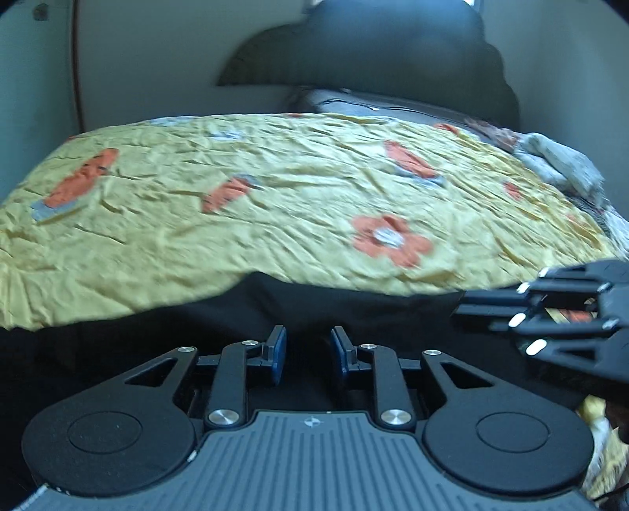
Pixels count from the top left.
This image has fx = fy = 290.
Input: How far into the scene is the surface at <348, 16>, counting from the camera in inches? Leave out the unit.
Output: 39.9
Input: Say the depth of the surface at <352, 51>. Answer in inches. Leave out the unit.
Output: 44.8
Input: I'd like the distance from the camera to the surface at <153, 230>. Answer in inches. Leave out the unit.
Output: 11.1
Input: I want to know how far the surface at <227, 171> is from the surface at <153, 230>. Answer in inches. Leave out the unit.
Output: 6.3
